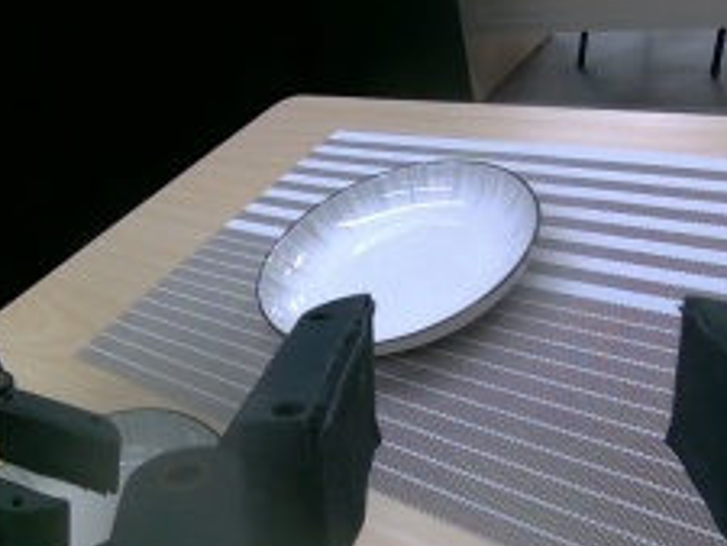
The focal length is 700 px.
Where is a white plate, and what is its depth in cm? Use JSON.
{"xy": [421, 237], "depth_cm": 47.9}
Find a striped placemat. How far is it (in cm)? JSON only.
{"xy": [525, 405], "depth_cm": 35.0}
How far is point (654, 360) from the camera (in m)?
0.350
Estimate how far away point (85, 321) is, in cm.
51.8
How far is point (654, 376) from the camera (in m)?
0.342
